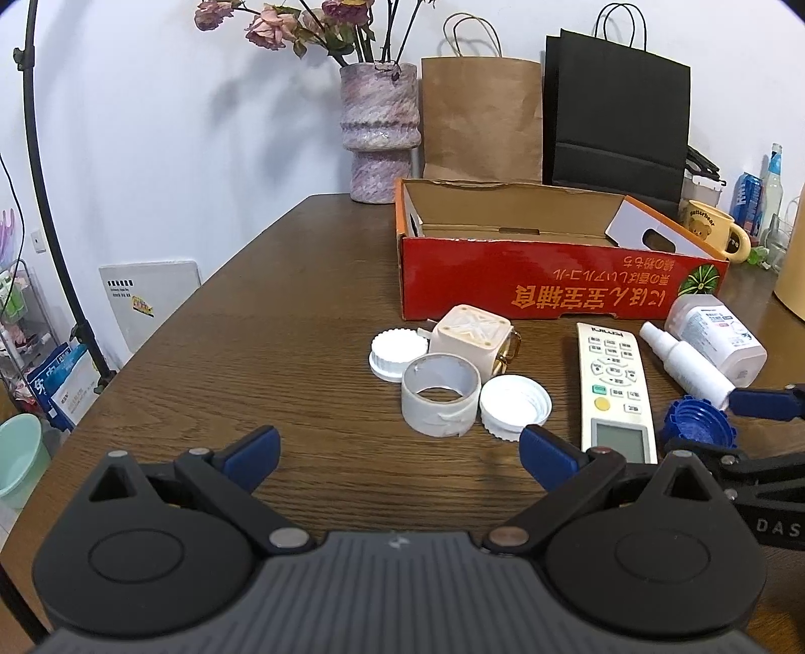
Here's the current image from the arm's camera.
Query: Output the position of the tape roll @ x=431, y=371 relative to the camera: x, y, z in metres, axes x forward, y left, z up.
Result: (0.229, -0.019, -0.022)
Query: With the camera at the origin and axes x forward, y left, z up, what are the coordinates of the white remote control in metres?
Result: (0.192, -0.127, -0.044)
